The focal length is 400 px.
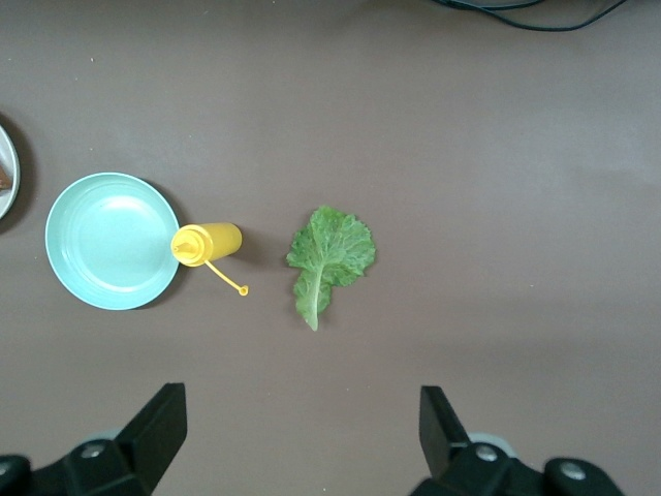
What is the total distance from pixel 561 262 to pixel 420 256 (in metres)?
0.206

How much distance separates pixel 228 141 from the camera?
577 mm

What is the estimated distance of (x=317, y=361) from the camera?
0.606 meters

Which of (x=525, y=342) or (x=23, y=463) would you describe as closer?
(x=23, y=463)

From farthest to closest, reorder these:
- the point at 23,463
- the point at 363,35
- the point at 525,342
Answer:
the point at 525,342, the point at 363,35, the point at 23,463

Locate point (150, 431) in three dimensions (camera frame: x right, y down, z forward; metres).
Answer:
(-0.056, 0.055, 0.120)

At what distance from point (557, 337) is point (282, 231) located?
438mm

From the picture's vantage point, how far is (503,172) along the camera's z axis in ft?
1.873

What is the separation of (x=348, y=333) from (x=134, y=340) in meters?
0.328

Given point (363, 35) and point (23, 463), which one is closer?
point (23, 463)

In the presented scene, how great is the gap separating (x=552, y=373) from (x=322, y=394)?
0.348 m

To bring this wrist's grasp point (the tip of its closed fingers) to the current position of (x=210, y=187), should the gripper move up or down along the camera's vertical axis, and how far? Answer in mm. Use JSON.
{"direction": "up", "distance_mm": 151}

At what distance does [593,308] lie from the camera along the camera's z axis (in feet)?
1.925

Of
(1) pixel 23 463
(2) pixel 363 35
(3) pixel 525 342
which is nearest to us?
(1) pixel 23 463

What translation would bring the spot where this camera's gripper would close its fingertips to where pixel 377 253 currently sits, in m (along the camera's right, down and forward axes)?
(0.076, -0.054, 0.424)

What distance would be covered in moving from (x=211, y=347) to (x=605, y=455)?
2.056 feet

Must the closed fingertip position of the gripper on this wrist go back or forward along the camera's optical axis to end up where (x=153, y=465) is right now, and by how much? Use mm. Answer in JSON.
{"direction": "back", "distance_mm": 42}

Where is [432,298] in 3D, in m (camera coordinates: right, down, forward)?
(0.147, 0.072, 0.592)

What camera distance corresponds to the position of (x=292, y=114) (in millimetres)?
571

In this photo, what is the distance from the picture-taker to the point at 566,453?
2.000ft

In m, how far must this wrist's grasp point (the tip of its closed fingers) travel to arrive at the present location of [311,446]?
0.519

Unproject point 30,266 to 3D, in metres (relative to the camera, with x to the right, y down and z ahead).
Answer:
(-0.461, 0.025, 0.603)

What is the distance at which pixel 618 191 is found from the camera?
0.569m

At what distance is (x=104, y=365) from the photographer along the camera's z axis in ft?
2.019

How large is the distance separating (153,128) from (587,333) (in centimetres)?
70.8

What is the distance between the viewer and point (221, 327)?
23.80 inches
